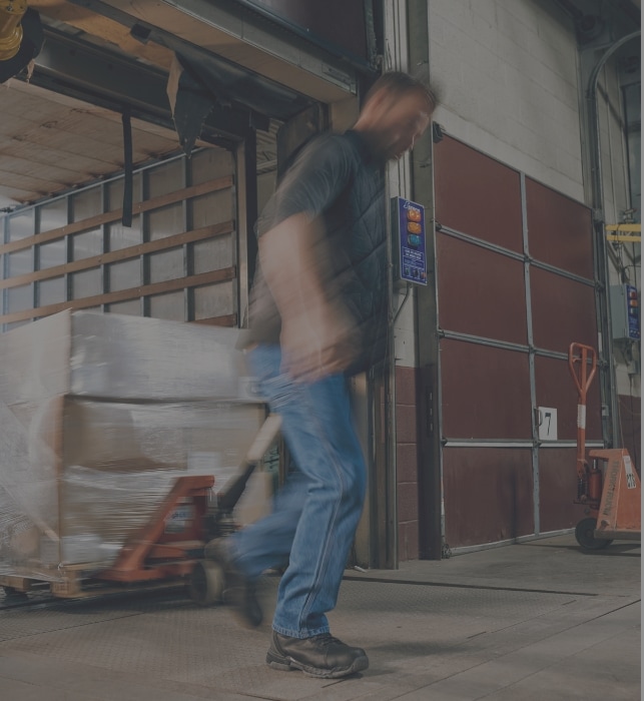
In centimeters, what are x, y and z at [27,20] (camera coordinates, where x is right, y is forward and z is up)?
(-159, 482, 179)

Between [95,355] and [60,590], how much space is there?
113 cm

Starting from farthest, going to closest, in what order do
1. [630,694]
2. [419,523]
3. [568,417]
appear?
[568,417]
[419,523]
[630,694]

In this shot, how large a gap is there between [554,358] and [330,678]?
593 centimetres

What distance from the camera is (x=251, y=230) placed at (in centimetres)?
682

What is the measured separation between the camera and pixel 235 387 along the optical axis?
5.14 m

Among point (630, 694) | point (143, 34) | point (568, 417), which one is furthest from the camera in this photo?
point (568, 417)

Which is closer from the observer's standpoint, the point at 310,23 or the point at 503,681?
the point at 503,681

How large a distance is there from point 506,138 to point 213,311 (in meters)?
3.10

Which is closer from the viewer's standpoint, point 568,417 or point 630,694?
point 630,694

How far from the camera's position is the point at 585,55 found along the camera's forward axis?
9609 millimetres

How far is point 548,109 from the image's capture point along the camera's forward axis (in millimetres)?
8844

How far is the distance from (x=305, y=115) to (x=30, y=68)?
193 cm

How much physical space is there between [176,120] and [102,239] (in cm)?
307

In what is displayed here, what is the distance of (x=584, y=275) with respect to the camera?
899cm

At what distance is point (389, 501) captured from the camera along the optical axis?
596 centimetres

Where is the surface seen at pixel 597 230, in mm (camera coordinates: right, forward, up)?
(2864, 9266, 1245)

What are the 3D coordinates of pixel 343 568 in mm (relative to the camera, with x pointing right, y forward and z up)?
(69, 2932, -717)

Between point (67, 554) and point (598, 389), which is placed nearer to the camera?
point (67, 554)

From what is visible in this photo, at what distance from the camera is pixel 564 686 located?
8.81 feet

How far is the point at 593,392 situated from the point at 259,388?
6488 millimetres

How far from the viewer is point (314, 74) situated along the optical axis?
18.9ft

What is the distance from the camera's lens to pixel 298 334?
113 inches
